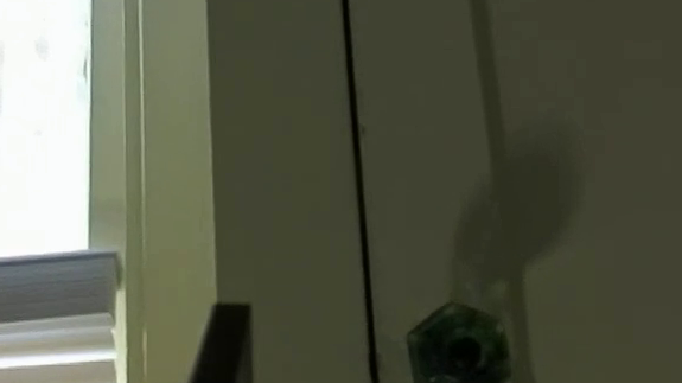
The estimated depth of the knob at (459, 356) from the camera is 23.3 cm.
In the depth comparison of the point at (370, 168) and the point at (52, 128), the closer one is the point at (370, 168).
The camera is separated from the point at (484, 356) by 23.1 cm.
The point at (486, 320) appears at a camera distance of 23.6 cm.
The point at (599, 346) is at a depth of 26.7 cm.
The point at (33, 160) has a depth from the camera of 67.7 cm.
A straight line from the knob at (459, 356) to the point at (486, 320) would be 1.2 cm long.
